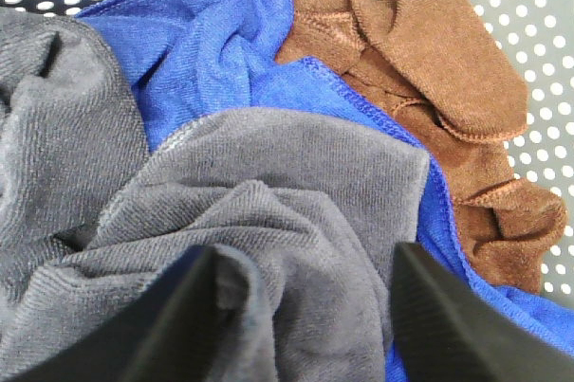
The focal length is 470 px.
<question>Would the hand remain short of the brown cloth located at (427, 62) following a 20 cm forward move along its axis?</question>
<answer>No</answer>
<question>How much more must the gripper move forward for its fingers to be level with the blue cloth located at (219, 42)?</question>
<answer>Approx. 9.9 cm.</answer>
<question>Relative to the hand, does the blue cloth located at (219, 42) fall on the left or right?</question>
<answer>left</answer>
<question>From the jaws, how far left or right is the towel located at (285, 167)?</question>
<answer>For the towel located at (285, 167): 0.6 cm to the left.</answer>
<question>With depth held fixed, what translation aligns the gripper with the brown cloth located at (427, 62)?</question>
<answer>Correction is 6.4 cm to the right and 3.3 cm up.</answer>
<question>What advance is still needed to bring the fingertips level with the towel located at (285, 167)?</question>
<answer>Still 8.2 cm.</answer>
